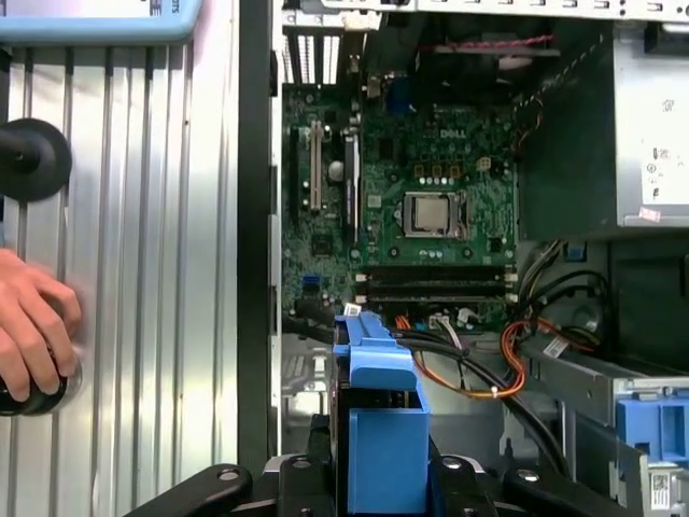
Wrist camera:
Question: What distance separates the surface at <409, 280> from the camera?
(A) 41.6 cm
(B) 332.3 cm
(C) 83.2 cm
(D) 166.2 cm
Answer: A

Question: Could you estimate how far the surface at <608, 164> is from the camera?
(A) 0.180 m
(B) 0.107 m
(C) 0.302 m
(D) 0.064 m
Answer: C

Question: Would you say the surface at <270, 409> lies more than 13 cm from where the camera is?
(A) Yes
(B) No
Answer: A

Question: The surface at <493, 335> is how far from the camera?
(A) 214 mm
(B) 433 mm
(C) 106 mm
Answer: B

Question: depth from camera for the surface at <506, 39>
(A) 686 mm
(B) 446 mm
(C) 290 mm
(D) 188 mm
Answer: C

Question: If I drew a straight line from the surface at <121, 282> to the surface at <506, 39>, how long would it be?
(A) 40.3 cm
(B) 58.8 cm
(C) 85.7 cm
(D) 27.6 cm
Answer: A

